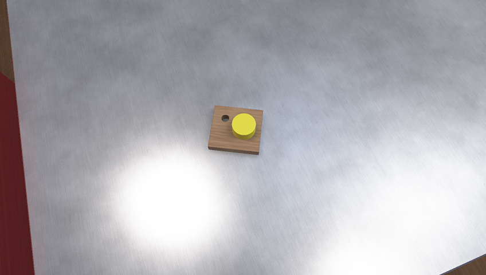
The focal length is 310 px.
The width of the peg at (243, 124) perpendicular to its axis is 2.8 cm.
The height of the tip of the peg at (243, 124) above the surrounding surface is 1.4 cm.
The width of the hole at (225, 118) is 1.0 cm.
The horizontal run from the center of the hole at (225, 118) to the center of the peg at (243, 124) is 2.7 cm.
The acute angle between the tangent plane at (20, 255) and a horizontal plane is 90 deg.
